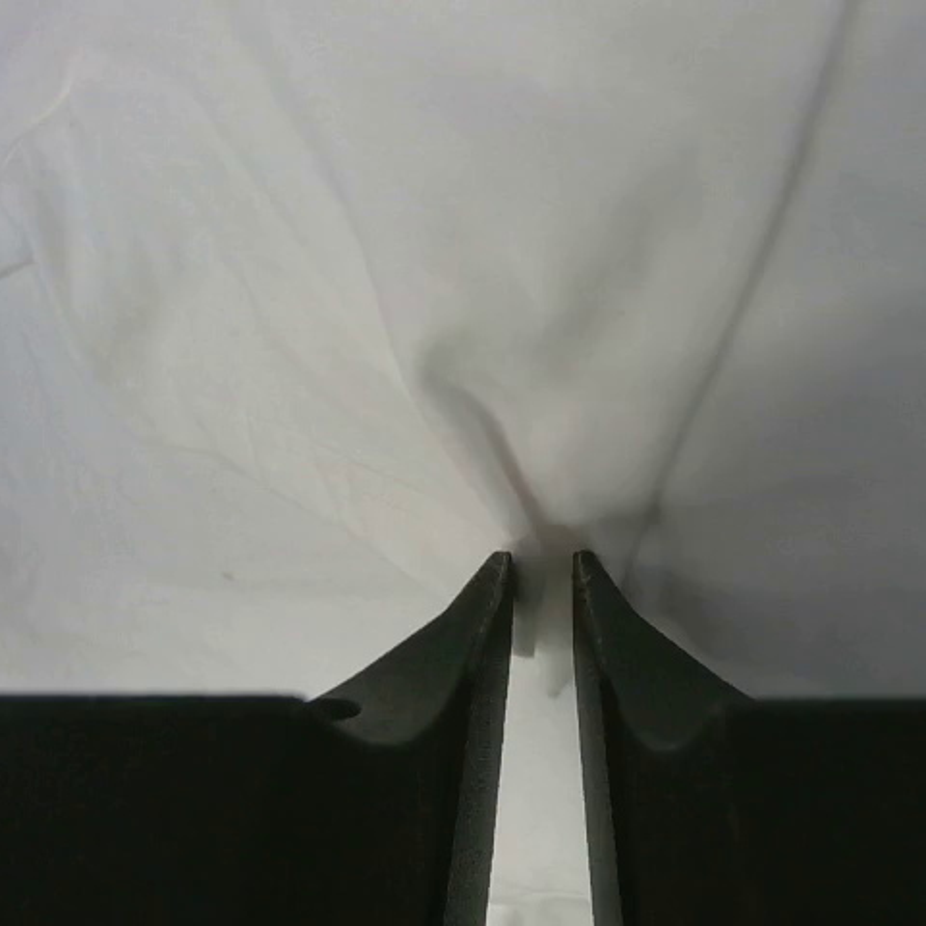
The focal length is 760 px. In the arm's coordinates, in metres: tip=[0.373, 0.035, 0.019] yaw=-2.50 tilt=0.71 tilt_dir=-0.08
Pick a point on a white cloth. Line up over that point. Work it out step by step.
White cloth: at (317, 290)
Going straight down, the gripper lands at: (552, 560)
Gap right in the picture ≈ -0.057 m
Gap up in the picture ≈ 0.049 m
Picture right, in the arm's axes = (cos(yaw), sin(yaw)) = (cos(-2.50), sin(-2.50)) = (-0.801, -0.598)
Picture up, in the arm's axes = (-sin(yaw), cos(yaw)) = (0.598, -0.801)
Move = gap right × picture right + gap up × picture up = -0.057 × (-0.801, -0.598) + 0.049 × (0.598, -0.801) = (0.075, -0.005) m
Goal = tip + move = (0.373, 0.035) + (0.075, -0.005) = (0.448, 0.030) m
Length of the move = √(0.075² + (-0.005)²) = 0.075 m
Lined up already (within 0.02 m)? 0.075 ≥ 0.02, so no
